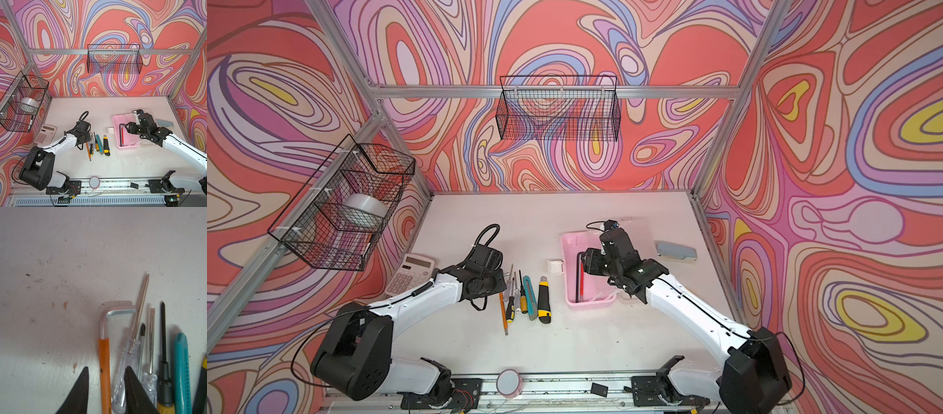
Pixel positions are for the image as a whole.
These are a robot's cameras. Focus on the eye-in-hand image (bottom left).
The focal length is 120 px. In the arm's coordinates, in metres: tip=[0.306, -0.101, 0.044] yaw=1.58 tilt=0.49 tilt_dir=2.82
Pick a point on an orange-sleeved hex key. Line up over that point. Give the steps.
Orange-sleeved hex key: at (105, 377)
Spot straight below the gripper: (100, 359)
Gap right in the picture ≈ 0.006 m
Gap up in the picture ≈ -0.019 m
Picture right, in the arm's axes = (cos(yaw), sin(yaw)) = (cos(1.58), sin(1.58)) = (-0.009, 1.000)
Picture up, in the arm's axes = (-sin(yaw), cos(yaw)) = (-1.000, -0.009)
Move = gap right × picture right + gap up × picture up = 0.006 × (-0.009, 1.000) + (-0.019) × (-1.000, -0.009) = (0.019, 0.006) m
Target = tip + move = (0.306, -0.101) + (0.019, 0.006) = (0.325, -0.095) m
Distance to move = √(0.019² + 0.006²) = 0.01992 m
Lined up already (within 0.02 m)? 0.01992 < 0.02, so yes
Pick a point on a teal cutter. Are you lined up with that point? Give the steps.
Teal cutter: at (182, 368)
Spot straight below the gripper: (100, 359)
Gap right in the picture ≈ 0.091 m
Gap up in the picture ≈ -0.013 m
Picture right, in the arm's axes = (cos(yaw), sin(yaw)) = (cos(1.58), sin(1.58)) = (-0.009, 1.000)
Picture up, in the arm's axes = (-sin(yaw), cos(yaw)) = (-1.000, -0.009)
Move = gap right × picture right + gap up × picture up = 0.091 × (-0.009, 1.000) + (-0.013) × (-1.000, -0.009) = (0.012, 0.091) m
Target = tip + move = (0.306, -0.101) + (0.012, 0.091) = (0.318, -0.010) m
Distance to move = √(0.012² + 0.091²) = 0.092 m
Lined up (within 0.02 m)? 0.092 ≥ 0.02, so no
